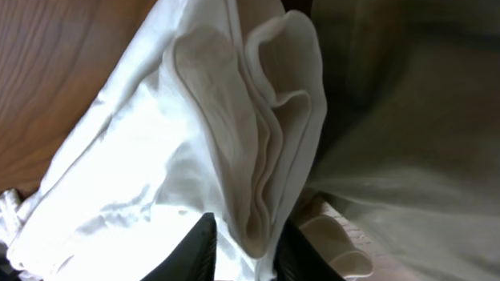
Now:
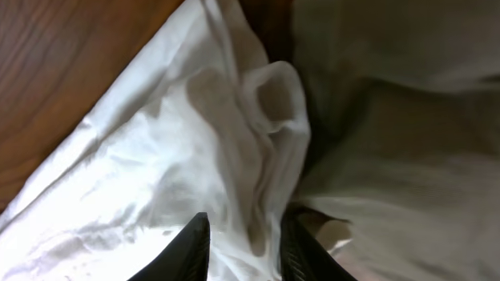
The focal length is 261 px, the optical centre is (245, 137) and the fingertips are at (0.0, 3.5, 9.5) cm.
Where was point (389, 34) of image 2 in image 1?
out of view
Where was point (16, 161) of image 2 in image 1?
[45, 140]
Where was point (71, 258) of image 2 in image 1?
[97, 235]
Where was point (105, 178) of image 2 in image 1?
[120, 156]
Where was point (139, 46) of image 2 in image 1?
[148, 8]
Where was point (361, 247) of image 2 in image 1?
[393, 237]
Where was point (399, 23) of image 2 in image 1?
out of view
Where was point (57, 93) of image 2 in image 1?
[74, 70]
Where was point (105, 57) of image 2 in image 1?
[116, 25]
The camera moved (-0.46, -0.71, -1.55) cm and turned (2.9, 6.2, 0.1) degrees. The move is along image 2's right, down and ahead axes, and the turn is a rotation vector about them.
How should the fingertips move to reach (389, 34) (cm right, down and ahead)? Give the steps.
In image 1: out of view, so can't triangulate
Depth ≈ 9.7 cm
Right of the camera = (x - centre x) · depth / focal length = (389 - 245) · 9.7 / 261 = 5.4 cm
Down from the camera = (y - centre y) · depth / focal length = (34 - 137) · 9.7 / 261 = -3.8 cm
Offset = (right, down, depth) - fingertips = (5.4, -3.8, 9.7) - (0.0, 3.5, 9.5) = (5.4, -7.3, 0.2) cm
If I closed now, would that point be between the fingertips? no
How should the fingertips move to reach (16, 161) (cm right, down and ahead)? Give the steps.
In image 1: (45, 140)
Lens distortion: small
Without the rotation = (45, 140) rotated by (-2.9, -6.2, -0.1) degrees = (-5, 155)
Parallax in x = -5 - 16 = -21 px
Pixels from centre = -5 - 245 = -250 px
Depth = (focal length · move right - pixels from centre · move ahead) / parallax = (261 · (-0.46) - (-250) · (-1.55)) / (-21) = (-120.06 - 387.5) / (-21) = -507.56 / (-21) = 24.2 cm
Right of the camera ≈ -21.5 cm
Down from the camera ≈ 2.3 cm
Offset = (right, down, depth) - fingertips = (-21.5, 2.3, 24.2) - (0.0, 3.5, 9.5) = (-21.5, -1.2, 14.7) cm
If I closed now, would that point be between the fingertips? no
